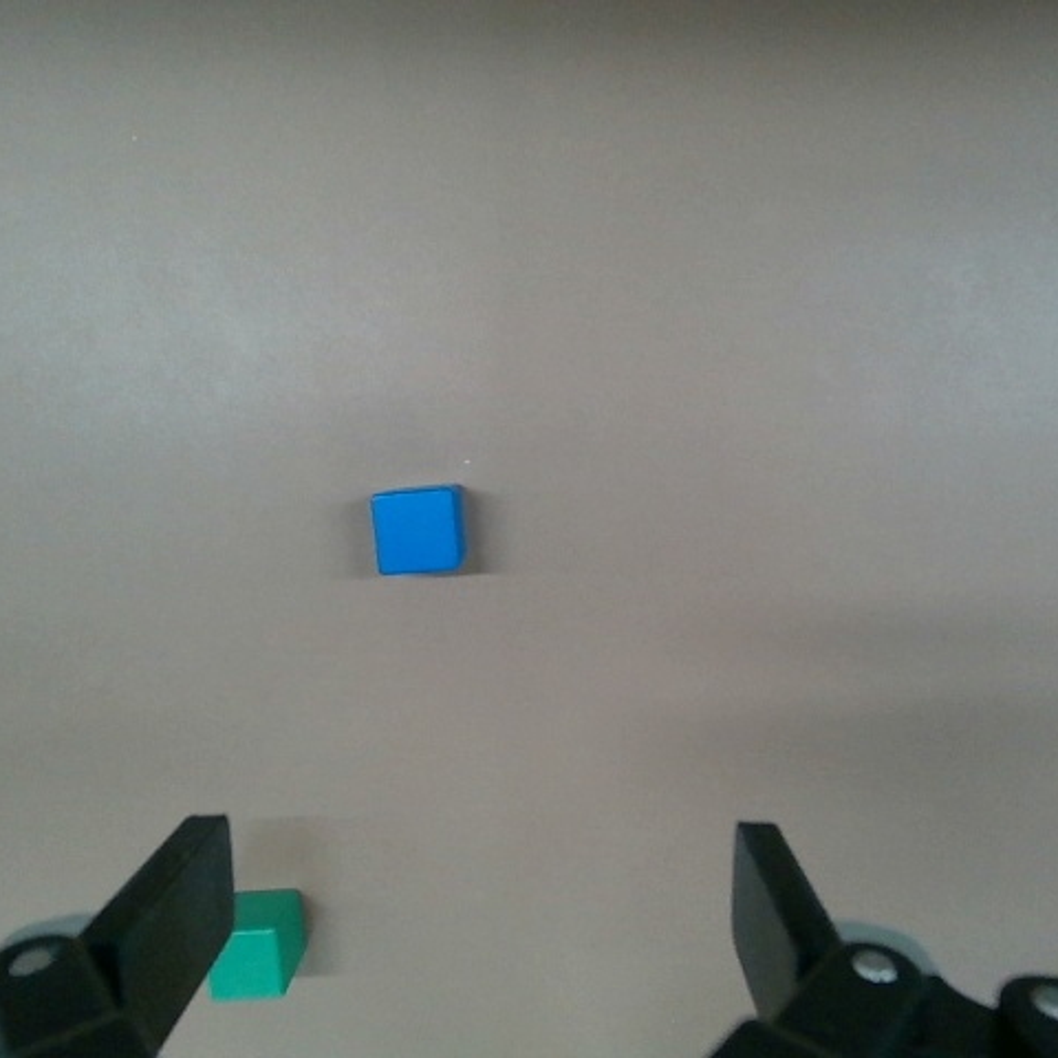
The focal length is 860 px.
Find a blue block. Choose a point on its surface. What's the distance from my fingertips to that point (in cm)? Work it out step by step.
Where the fingertips would meet: at (491, 843), depth ≈ 16.4 cm
Blue block: at (422, 538), depth ≈ 51.6 cm
Ahead = object depth − fingertip depth = 51.6 − 16.4 = 35.2 cm
Right of the fingertips ≈ -6.5 cm
Down from the fingertips ≈ -5.6 cm
Total distance = √(ahead² + right² + down²) = √(35.2² + (-6.5)² + (-5.6)²) = 36.2 cm
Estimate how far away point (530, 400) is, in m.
0.56
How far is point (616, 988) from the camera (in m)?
0.60
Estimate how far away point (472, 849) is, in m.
0.59
